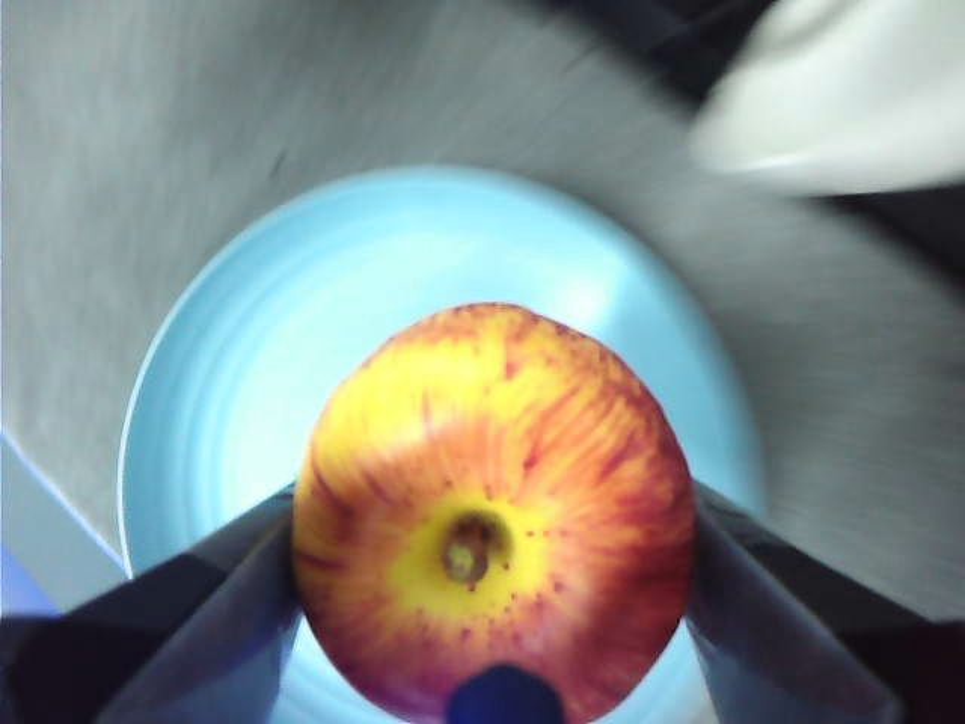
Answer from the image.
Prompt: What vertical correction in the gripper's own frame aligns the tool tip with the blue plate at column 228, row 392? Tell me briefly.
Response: Shift 2.6 cm down.

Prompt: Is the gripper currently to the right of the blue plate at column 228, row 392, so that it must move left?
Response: yes

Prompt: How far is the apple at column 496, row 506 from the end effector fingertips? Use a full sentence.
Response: The distance from the fingertips to the apple at column 496, row 506 is 4.0 cm.

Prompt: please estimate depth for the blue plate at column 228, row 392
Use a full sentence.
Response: As far as I can tell, the blue plate at column 228, row 392 is 24.2 cm from the camera.

